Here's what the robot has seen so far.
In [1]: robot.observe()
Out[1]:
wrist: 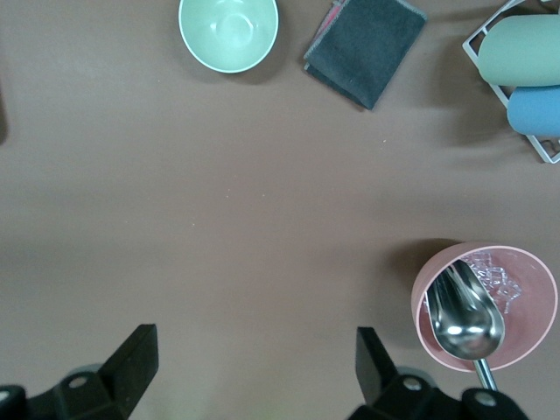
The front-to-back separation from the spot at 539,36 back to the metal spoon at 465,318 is 0.128m.
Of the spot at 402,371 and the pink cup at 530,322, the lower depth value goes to the pink cup at 530,322.
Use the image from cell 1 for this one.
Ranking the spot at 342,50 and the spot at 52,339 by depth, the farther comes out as the spot at 52,339.
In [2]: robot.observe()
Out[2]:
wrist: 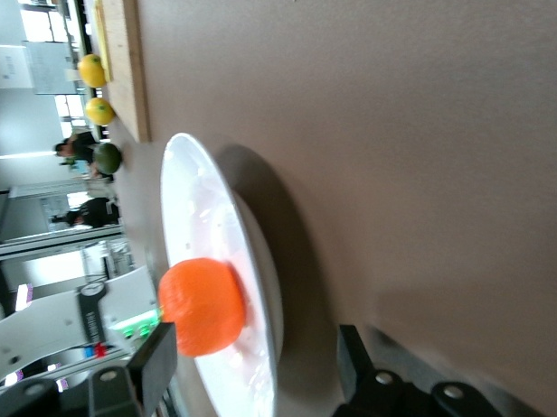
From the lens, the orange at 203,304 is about 0.243m away.
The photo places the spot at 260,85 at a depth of 0.195m.
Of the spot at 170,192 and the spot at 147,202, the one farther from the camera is the spot at 147,202.
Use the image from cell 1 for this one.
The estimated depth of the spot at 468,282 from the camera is 0.488m.
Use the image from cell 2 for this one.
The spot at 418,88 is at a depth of 0.109m.
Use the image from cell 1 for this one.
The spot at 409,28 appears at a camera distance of 0.450m.
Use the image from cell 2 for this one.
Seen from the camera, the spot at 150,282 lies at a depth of 0.750m.
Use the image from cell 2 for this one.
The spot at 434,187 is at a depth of 0.110m.
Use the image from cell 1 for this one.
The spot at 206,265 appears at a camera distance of 0.545m.
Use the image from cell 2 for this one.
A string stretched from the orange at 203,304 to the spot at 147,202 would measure 0.445m.
